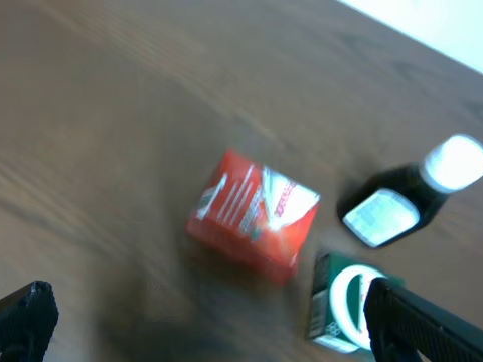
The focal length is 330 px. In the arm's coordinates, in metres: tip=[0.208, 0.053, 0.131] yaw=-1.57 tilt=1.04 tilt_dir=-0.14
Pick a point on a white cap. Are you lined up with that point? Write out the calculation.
White cap: at (456, 164)
Spot straight below the gripper: (150, 345)
Error right in the image ≈ 0.170 m
Error up in the image ≈ 0.095 m
Image right, in the arm's axes = (cos(yaw), sin(yaw)) = (cos(-1.57), sin(-1.57)) = (0.001, -1.000)
Image up, in the arm's axes = (-sin(yaw), cos(yaw)) = (1.000, 0.001)
Move = error right * image right + error up * image up = 0.170 * (0.001, -1.000) + 0.095 * (1.000, 0.001) = (0.095, -0.170) m
New position = tip + move = (0.208, 0.053) + (0.095, -0.170) = (0.303, -0.117) m
Distance to move = sqrt(0.095^2 + (-0.170)^2) = 0.195 m
Lined up (within 0.02 m)? 0.195 >= 0.02, so no
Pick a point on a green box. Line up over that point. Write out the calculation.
Green box: at (326, 333)
Spot straight below the gripper: (150, 345)
Error right in the image ≈ 0.114 m
Error up in the image ≈ 0.008 m
Image right, in the arm's axes = (cos(yaw), sin(yaw)) = (cos(-1.57), sin(-1.57)) = (0.001, -1.000)
Image up, in the arm's axes = (-sin(yaw), cos(yaw)) = (1.000, 0.001)
Move = error right * image right + error up * image up = 0.114 * (0.001, -1.000) + 0.008 * (1.000, 0.001) = (0.008, -0.114) m
New position = tip + move = (0.208, 0.053) + (0.008, -0.114) = (0.216, -0.061) m
Distance to move = sqrt(0.008^2 + (-0.114)^2) = 0.114 m
Already lined up (within 0.02 m)? 0.114 >= 0.02, so no
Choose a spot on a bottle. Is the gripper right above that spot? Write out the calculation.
Bottle: at (395, 204)
Spot straight below the gripper: (150, 345)
Error right in the image ≈ 0.165 m
Error up in the image ≈ 0.091 m
Image right, in the arm's axes = (cos(yaw), sin(yaw)) = (cos(-1.57), sin(-1.57)) = (0.001, -1.000)
Image up, in the arm's axes = (-sin(yaw), cos(yaw)) = (1.000, 0.001)
Move = error right * image right + error up * image up = 0.165 * (0.001, -1.000) + 0.091 * (1.000, 0.001) = (0.091, -0.165) m
New position = tip + move = (0.208, 0.053) + (0.091, -0.165) = (0.299, -0.112) m
Distance to move = sqrt(0.091^2 + (-0.165)^2) = 0.188 m
Lined up (within 0.02 m)? 0.188 >= 0.02, so no
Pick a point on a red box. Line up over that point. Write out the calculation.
Red box: at (251, 220)
Spot straight below the gripper: (150, 345)
Error right in the image ≈ 0.061 m
Error up in the image ≈ 0.078 m
Image right, in the arm's axes = (cos(yaw), sin(yaw)) = (cos(-1.57), sin(-1.57)) = (0.001, -1.000)
Image up, in the arm's axes = (-sin(yaw), cos(yaw)) = (1.000, 0.001)
Move = error right * image right + error up * image up = 0.061 * (0.001, -1.000) + 0.078 * (1.000, 0.001) = (0.078, -0.061) m
New position = tip + move = (0.208, 0.053) + (0.078, -0.061) = (0.286, -0.008) m
Distance to move = sqrt(0.078^2 + (-0.061)^2) = 0.099 m
Already lined up (within 0.02 m)? 0.099 >= 0.02, so no
